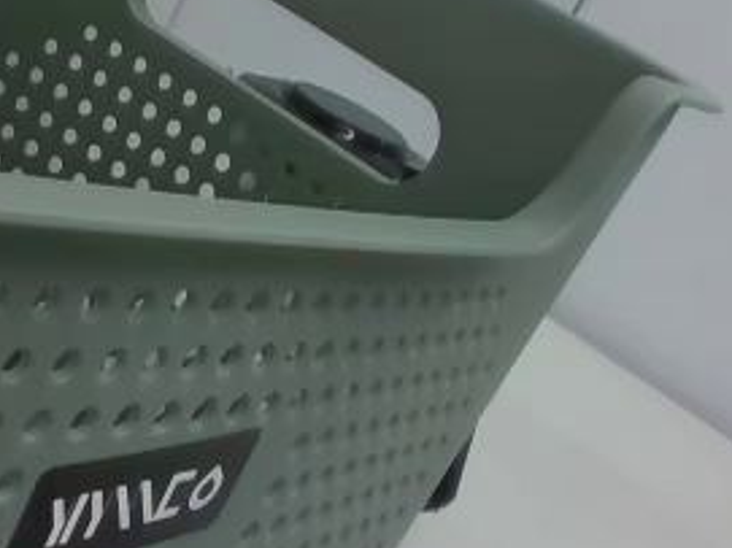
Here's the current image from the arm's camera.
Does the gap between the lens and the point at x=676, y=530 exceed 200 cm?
No.
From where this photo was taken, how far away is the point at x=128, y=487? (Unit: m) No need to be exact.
0.26
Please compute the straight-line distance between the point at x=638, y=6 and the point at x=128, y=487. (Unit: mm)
749
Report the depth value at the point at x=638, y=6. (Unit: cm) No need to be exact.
96
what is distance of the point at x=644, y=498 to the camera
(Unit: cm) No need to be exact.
76
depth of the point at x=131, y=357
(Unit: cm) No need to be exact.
24
